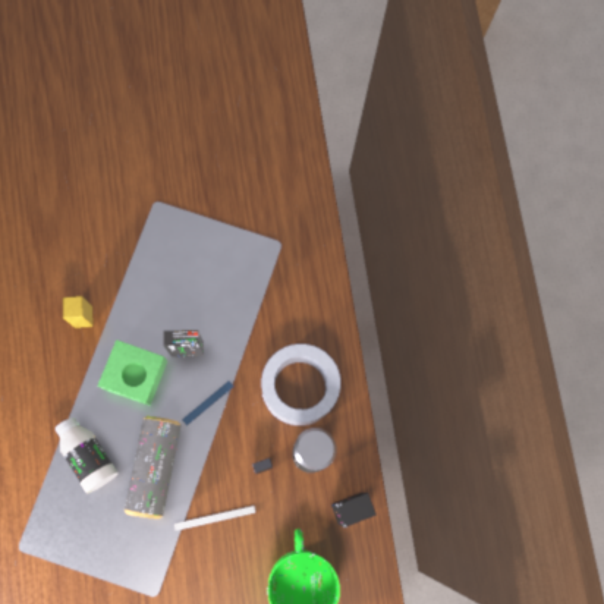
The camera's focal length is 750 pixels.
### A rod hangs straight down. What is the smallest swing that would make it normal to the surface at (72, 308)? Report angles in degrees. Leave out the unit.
1

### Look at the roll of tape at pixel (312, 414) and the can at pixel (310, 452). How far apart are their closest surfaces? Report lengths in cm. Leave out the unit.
1.6

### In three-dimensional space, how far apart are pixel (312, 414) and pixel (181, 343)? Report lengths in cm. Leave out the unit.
20.4

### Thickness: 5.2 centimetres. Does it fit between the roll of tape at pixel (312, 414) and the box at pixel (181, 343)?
yes

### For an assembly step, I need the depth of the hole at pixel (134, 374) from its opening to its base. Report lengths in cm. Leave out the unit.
2.1

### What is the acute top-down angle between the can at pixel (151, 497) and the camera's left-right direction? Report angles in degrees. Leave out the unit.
81

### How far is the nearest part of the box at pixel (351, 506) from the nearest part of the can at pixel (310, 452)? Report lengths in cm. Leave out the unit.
4.8

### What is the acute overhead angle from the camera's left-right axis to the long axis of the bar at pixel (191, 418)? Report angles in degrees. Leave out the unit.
41

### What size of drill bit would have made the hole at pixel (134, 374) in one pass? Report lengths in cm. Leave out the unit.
3.5

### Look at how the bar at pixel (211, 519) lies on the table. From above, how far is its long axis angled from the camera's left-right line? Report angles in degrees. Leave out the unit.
12

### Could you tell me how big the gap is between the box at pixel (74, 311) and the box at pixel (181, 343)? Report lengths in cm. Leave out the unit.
11.8

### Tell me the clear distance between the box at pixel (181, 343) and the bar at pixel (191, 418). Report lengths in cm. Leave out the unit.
5.2

